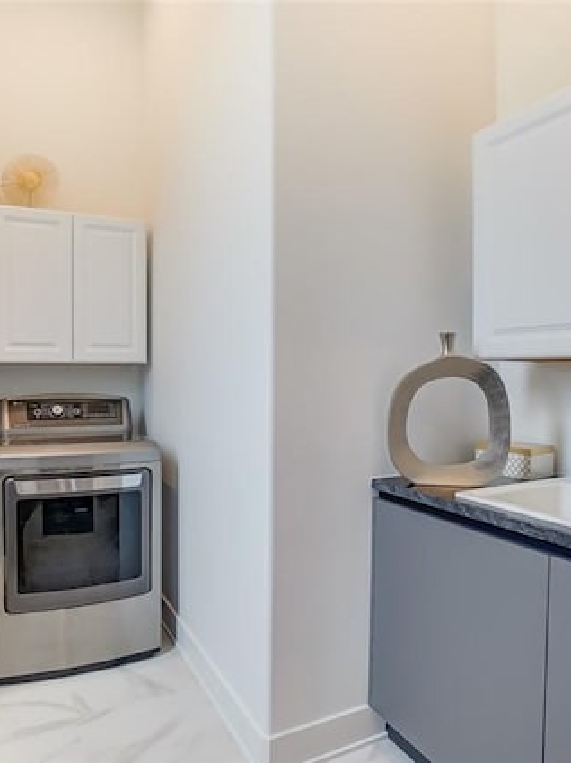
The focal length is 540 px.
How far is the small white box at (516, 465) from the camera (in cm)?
174.0
